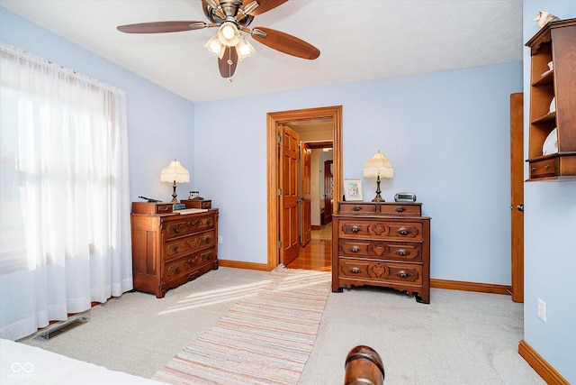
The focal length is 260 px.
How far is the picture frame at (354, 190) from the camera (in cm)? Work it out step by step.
Endpoints: (353, 179), (353, 200)
Real size ≈ 26.7 cm
Apparent size = 200 − 179 = 21 px
Depth = focal length × real size / apparent size = 260 × 26.7 / 21 = 330.6 cm
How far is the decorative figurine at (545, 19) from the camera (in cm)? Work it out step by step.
Endpoints: (537, 26), (558, 16)
Real size ≈ 11.7 cm
Apparent size = √((558 − 537)² + (26 − 16)²) = 23 px
Depth = focal length × real size / apparent size = 260 × 11.7 / 23 = 132.3 cm
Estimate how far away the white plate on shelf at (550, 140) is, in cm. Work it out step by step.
Endpoints: (554, 128), (555, 153)
Real size ≈ 13.5 cm
Apparent size = √((555 − 554)² + (153 − 128)²) = 25 px
Depth = focal length × real size / apparent size = 260 × 13.5 / 25 = 140.4 cm
